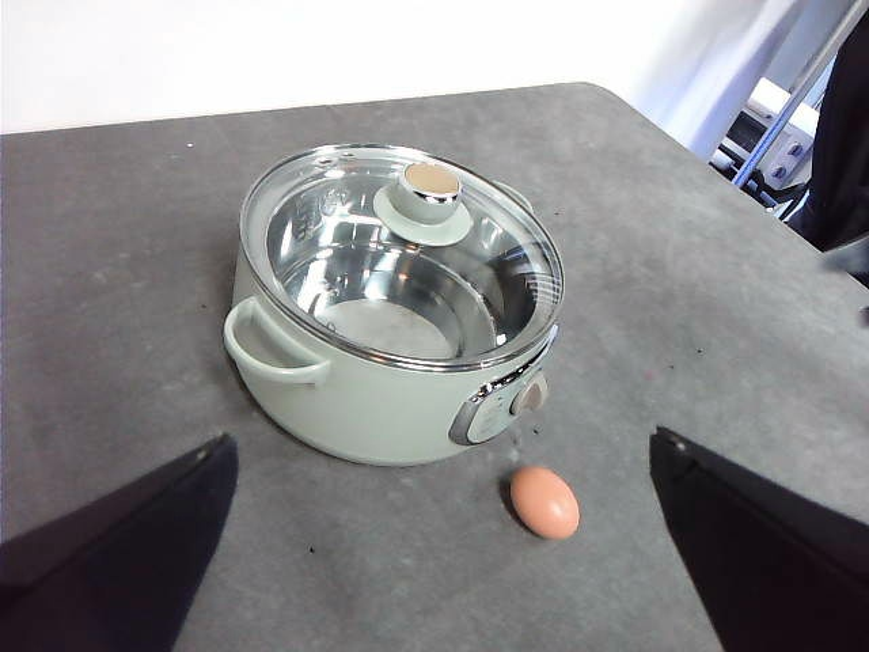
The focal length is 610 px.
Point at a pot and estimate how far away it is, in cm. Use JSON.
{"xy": [390, 325], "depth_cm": 56.4}
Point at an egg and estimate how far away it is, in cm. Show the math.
Pixel: (545, 501)
Opposite edges: (515, 473), (573, 531)
Size in pixels = sqrt((573 - 515)^2 + (531 - 473)^2) = 82 px
True size: about 5.9 cm
Depth = focal length * true size / size in pixels = 610 * 5.9 / 82 = 43.9 cm
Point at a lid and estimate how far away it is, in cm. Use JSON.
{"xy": [414, 264], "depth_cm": 55.6}
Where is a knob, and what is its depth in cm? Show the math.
Pixel: (532, 394)
Opposite edges: (515, 415), (545, 382)
Size in pixels = sqrt((545 - 515)^2 + (415 - 382)^2) = 45 px
True size: about 3.2 cm
Depth = focal length * true size / size in pixels = 610 * 3.2 / 45 = 43.4 cm
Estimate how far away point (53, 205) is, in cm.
56.6
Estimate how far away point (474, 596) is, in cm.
42.5
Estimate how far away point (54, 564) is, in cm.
8.0
